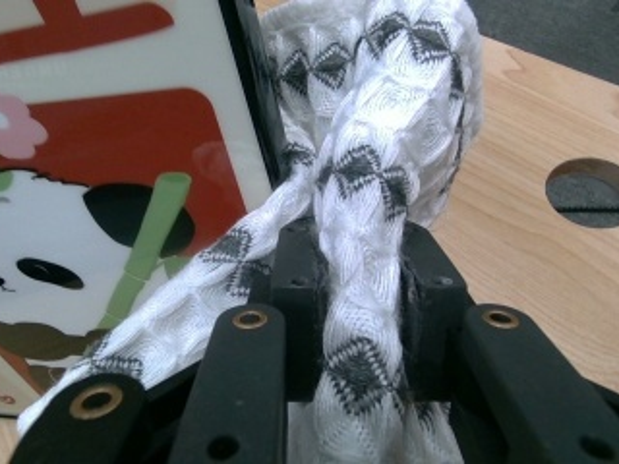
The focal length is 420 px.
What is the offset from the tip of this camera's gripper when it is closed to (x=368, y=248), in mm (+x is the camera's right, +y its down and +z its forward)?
(1, -3, -31)

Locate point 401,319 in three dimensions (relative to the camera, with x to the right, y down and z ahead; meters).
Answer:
(0.018, 0.017, 0.081)

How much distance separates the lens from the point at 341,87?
104mm

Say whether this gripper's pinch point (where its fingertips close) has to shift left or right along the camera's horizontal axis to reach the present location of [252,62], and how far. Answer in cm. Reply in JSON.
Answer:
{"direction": "left", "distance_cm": 2.3}

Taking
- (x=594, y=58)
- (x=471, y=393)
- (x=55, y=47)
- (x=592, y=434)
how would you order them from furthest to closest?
(x=594, y=58) > (x=55, y=47) > (x=471, y=393) > (x=592, y=434)

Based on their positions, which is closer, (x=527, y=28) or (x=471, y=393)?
(x=471, y=393)

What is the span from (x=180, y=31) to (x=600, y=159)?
10.28 inches

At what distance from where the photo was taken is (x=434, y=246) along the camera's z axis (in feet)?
0.291

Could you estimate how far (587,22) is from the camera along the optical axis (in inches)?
46.11

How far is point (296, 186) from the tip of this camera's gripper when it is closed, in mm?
26

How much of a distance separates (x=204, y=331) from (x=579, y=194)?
0.793ft

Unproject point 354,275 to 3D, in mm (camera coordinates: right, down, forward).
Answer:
(9, 8, 80)

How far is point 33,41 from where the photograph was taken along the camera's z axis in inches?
3.64

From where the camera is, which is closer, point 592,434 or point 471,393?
point 592,434

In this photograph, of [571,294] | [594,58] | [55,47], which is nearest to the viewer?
[55,47]

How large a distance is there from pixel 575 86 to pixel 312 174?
0.896ft

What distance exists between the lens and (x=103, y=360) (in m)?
0.088

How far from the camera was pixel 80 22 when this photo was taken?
0.292 feet

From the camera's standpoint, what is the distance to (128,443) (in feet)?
0.172

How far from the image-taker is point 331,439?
72mm

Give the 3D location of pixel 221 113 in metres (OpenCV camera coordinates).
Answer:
(-0.021, -0.029, 0.103)

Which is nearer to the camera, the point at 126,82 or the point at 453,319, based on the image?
the point at 453,319

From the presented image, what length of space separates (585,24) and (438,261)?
4.771 feet

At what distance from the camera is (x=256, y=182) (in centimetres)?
9.6

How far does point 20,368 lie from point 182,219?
13.8 centimetres

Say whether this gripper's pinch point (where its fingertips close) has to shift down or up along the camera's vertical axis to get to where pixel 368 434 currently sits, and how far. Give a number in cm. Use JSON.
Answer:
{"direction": "down", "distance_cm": 2.8}

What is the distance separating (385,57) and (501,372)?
68mm
